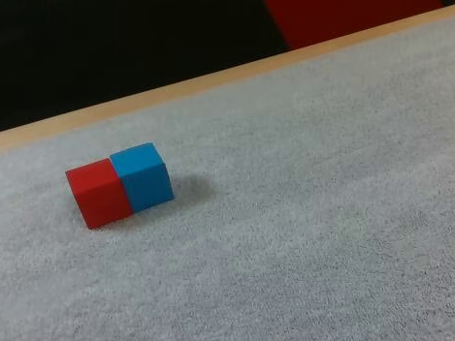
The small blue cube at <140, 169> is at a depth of 482 mm.
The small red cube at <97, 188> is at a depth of 471 mm.
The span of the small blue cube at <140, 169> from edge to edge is 36 mm.
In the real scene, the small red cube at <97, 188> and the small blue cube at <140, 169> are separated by 37 mm, point to point.
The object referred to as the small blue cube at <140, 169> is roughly 52 mm long.
